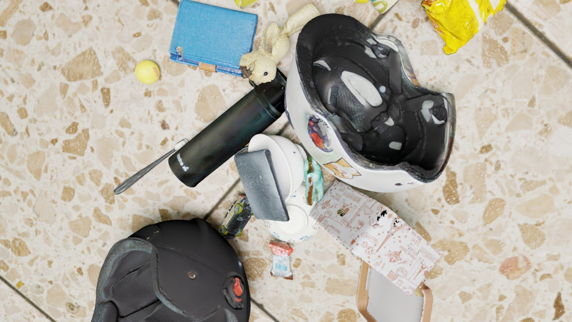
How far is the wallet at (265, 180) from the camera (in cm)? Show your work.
Opposite edges: (247, 147), (268, 219)
Physical size parallel to the image plane ≈ 12.3 cm
Apparent size = √((268 - 247)² + (219 - 147)²) = 75 px
Focal length ≈ 410 px
Distance = focal length × physical size / apparent size = 410 × 12.3 / 75 = 67.2 cm
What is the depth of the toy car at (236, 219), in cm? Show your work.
Opposite edges: (246, 197), (224, 236)
Physical size parallel to the image plane ≈ 8.2 cm
Apparent size = √((246 - 224)² + (236 - 197)²) = 45 px
Distance = focal length × physical size / apparent size = 410 × 8.2 / 45 = 74.7 cm
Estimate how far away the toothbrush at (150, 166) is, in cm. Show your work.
Opposite edges: (113, 193), (187, 140)
Physical size parallel to the image plane ≈ 16.7 cm
Apparent size = √((187 - 113)² + (193 - 140)²) = 91 px
Distance = focal length × physical size / apparent size = 410 × 16.7 / 91 = 75.2 cm
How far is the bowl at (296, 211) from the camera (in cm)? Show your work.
Opposite edges: (277, 239), (315, 202)
Physical size parallel to the image plane ≈ 9.1 cm
Apparent size = √((315 - 277)² + (239 - 202)²) = 53 px
Distance = focal length × physical size / apparent size = 410 × 9.1 / 53 = 70.4 cm
